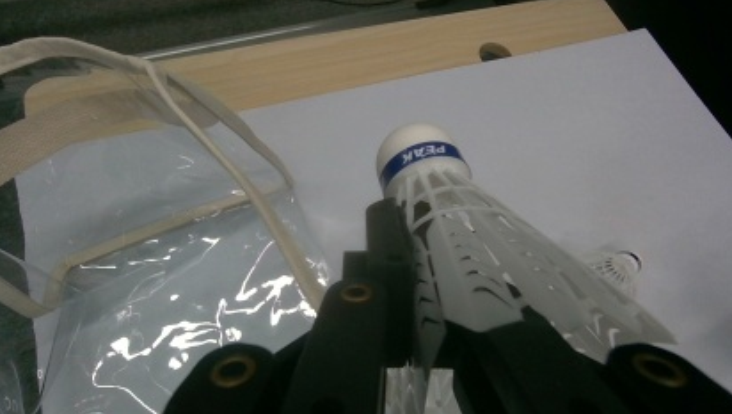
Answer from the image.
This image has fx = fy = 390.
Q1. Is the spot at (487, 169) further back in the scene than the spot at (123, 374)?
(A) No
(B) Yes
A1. B

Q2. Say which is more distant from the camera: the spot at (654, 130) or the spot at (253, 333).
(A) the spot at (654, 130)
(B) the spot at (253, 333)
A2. A

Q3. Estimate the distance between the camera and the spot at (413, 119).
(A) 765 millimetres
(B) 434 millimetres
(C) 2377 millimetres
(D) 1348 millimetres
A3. B

